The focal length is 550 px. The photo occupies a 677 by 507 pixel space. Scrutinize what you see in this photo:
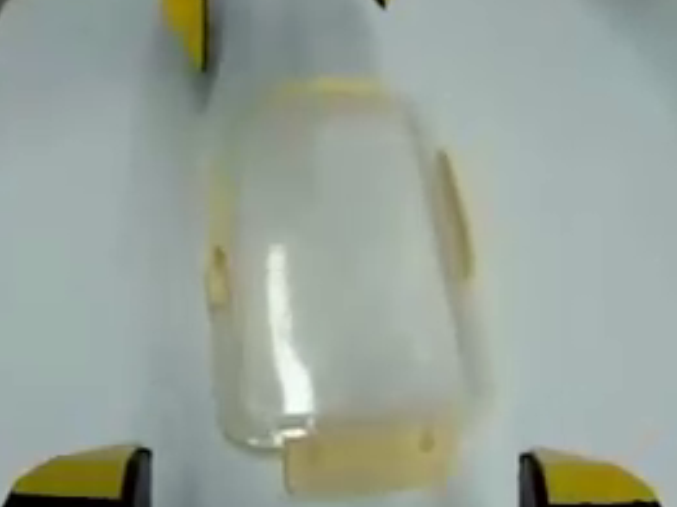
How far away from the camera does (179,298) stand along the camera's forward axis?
0.736ft

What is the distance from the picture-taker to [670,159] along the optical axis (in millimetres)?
290

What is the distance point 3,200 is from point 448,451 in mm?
240

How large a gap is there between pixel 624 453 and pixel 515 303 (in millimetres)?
84

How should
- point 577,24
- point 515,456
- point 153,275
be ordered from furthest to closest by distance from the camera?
point 577,24, point 153,275, point 515,456

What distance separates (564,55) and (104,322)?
319 millimetres

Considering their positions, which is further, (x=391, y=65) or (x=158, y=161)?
(x=391, y=65)

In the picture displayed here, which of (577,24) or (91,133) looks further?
(577,24)

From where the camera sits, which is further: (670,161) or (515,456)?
(670,161)

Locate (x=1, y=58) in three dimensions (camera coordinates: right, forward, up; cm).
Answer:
(-22.3, 29.5, 12.6)

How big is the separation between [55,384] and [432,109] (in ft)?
0.763

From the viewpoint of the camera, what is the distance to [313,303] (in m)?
0.227

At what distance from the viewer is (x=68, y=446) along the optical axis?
0.617 feet

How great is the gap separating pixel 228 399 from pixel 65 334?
3.01 inches

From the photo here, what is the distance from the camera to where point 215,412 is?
202 millimetres

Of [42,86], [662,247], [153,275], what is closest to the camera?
[153,275]

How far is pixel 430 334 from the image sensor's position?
224 millimetres

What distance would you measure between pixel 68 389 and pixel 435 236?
17.3 centimetres

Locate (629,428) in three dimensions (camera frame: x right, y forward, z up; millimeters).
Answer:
(126, 207, -78)

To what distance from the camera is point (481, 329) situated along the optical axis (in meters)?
0.226

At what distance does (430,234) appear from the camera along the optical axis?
248 millimetres

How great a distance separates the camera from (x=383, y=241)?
0.803ft

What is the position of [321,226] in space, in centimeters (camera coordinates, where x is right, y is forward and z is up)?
(-0.7, 24.7, 1.2)
